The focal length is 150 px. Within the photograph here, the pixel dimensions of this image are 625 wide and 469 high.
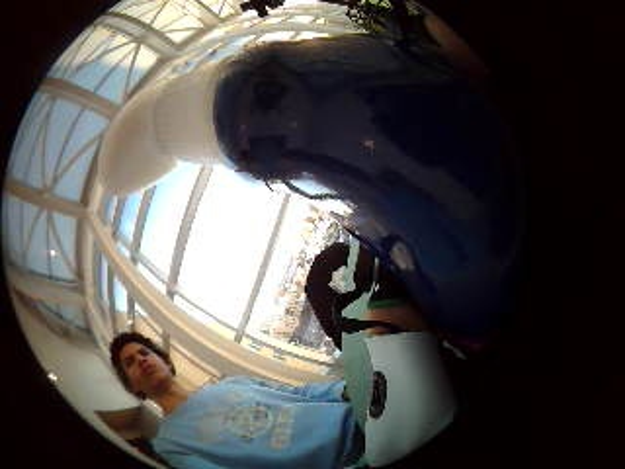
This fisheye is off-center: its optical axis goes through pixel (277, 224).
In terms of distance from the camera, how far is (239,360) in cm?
104.1

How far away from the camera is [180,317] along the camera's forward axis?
1304 mm

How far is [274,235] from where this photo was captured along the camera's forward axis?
5.182 feet

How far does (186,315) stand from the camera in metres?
1.352

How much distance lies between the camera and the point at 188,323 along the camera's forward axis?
127.7cm

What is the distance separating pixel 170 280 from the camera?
6.025 ft
